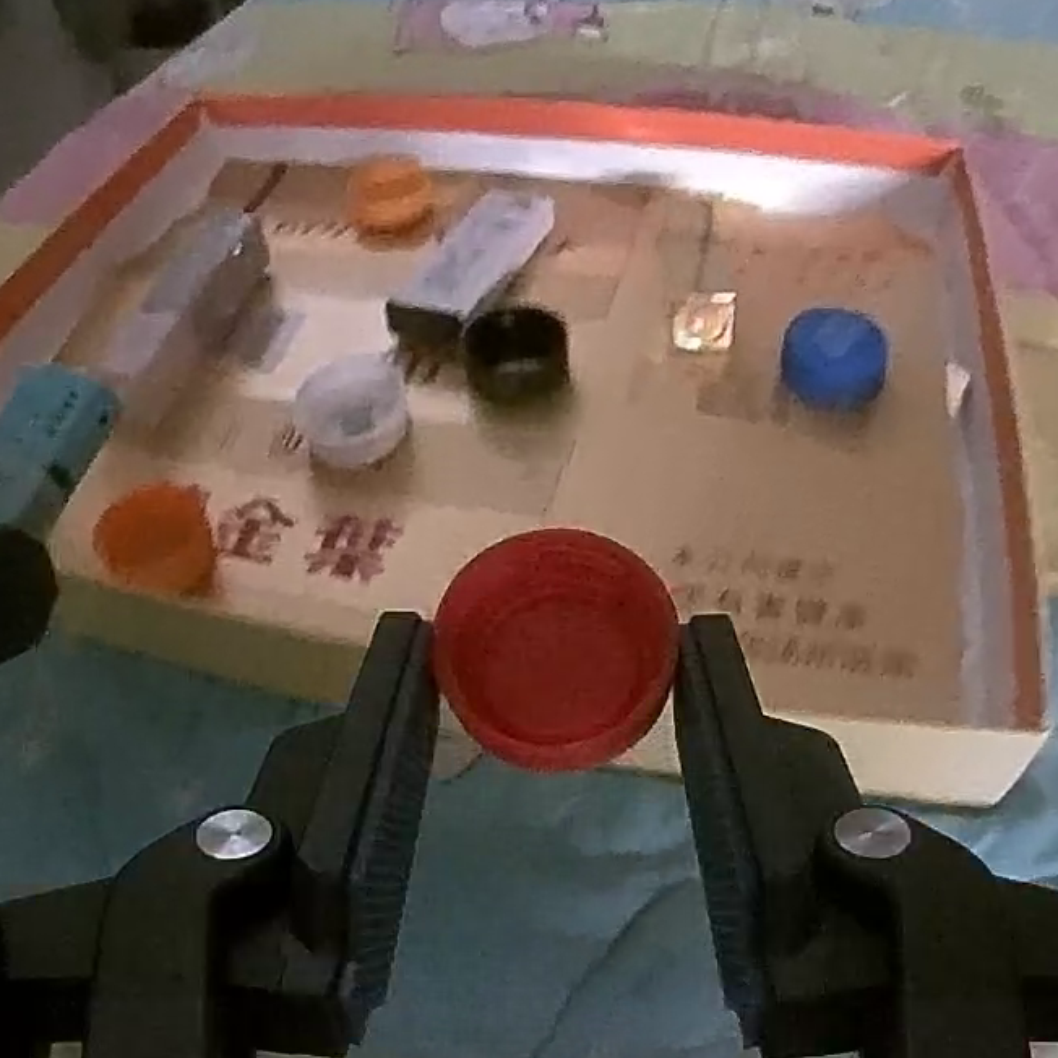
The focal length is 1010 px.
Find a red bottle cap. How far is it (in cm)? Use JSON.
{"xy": [559, 636], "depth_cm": 12.0}
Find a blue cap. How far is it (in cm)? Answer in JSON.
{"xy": [828, 351], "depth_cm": 26.5}
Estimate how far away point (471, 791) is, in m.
0.193
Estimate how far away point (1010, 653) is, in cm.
19.0
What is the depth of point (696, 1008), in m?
0.156
